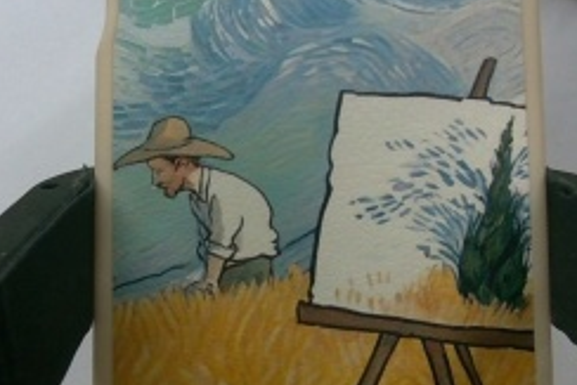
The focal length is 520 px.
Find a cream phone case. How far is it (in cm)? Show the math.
Position in the image: (325, 303)
Endpoints: (98, 157), (542, 157)
Apparent size = 542 − 98 = 444 px
Physical size ≈ 7.2 cm
Distance from the camera = focal length × physical size / apparent size = 520 × 7.2 / 444 = 8.4 cm
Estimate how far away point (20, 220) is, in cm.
7.4
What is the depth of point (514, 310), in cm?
8.1
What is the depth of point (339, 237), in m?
0.080
